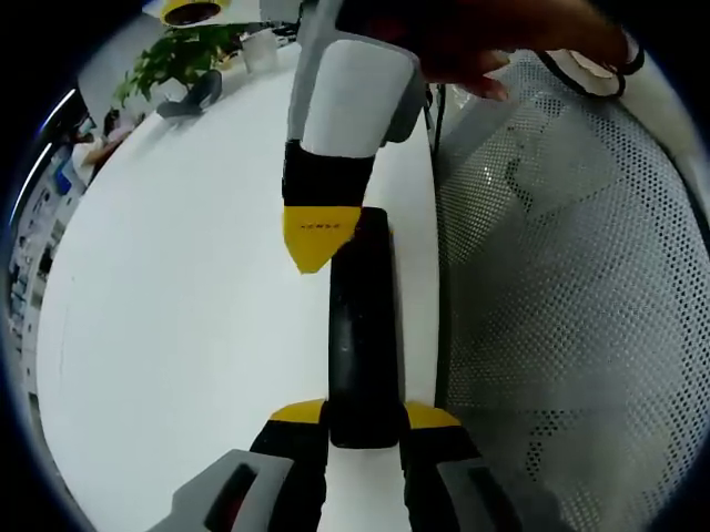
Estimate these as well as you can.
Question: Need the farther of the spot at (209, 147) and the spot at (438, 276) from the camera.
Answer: spot at (209, 147)

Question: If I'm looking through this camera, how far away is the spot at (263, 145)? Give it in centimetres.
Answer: 21.8

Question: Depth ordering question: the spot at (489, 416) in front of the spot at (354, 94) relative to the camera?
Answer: No.

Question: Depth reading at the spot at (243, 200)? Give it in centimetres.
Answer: 18.4

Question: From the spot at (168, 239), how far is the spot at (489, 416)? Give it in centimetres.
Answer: 31.0

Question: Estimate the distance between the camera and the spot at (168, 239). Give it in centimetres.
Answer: 17.2

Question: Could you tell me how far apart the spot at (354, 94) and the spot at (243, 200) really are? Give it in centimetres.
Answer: 18.6

